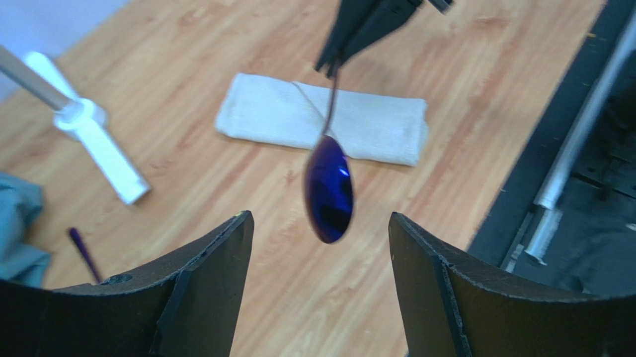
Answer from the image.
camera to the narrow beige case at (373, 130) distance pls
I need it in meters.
Depth: 0.371 m.
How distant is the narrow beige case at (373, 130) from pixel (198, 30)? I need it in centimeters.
It comes to 36.2 cm.
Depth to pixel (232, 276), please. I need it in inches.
Around 4.5 in.
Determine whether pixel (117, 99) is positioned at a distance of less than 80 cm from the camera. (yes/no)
Yes
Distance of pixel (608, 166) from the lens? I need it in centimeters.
Pixel (608, 166) sits about 33.0 cm away.
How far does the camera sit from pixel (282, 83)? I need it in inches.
The camera is 16.7 in from pixel (282, 83).
